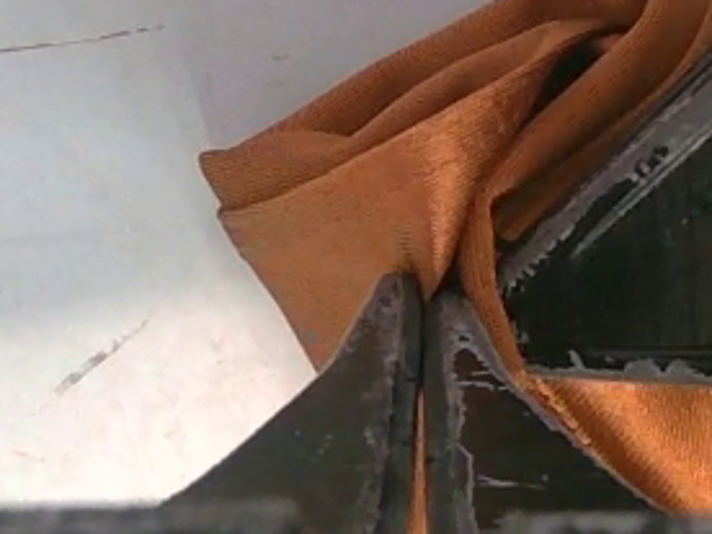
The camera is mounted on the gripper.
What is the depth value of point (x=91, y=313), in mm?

About 179 millimeters.

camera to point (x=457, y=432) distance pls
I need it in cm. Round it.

About 9 centimeters.

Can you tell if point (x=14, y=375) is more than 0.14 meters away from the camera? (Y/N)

Y.

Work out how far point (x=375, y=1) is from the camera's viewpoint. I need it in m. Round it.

About 0.17 meters.

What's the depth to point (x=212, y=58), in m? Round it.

About 0.17 meters.

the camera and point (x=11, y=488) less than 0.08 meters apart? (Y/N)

N.

